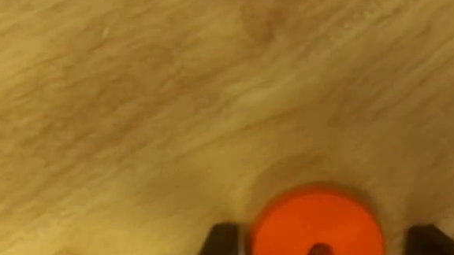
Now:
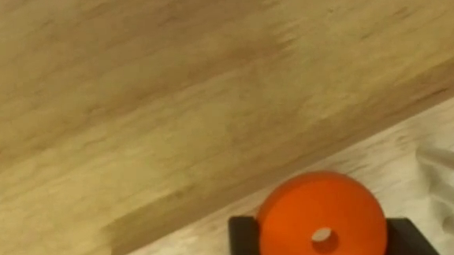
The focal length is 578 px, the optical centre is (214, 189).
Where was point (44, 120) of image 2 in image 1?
out of view
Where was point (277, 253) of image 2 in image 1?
moved
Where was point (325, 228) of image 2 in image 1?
moved
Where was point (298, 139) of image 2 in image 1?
out of view
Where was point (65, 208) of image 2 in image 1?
out of view
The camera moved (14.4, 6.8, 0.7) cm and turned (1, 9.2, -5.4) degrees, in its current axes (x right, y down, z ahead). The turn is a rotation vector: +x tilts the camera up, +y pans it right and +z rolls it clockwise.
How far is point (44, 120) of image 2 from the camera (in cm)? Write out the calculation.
Match in image 1: out of view, so can't triangulate
Depth by eye ≈ 18.1 cm
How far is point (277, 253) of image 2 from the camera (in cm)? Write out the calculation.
Match in image 1: it moved, so can't triangulate
Depth by eye ≈ 16.0 cm
